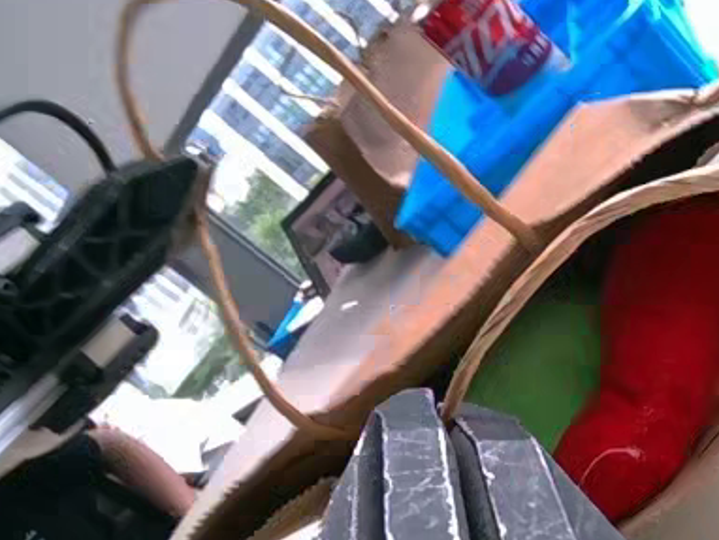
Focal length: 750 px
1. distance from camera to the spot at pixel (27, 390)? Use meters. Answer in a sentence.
The estimated depth of the spot at pixel (27, 390) from the camera is 0.232 meters.
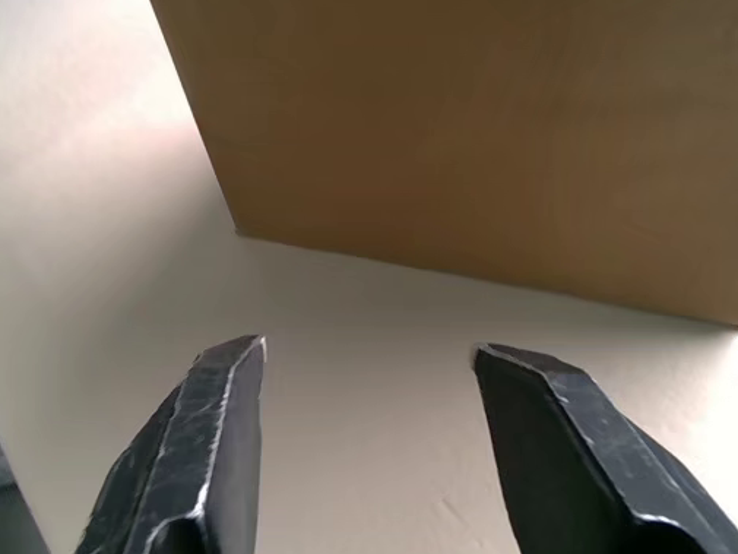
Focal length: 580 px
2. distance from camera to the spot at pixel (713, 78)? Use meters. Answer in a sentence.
The estimated depth of the spot at pixel (713, 78) from the camera is 0.125 meters.
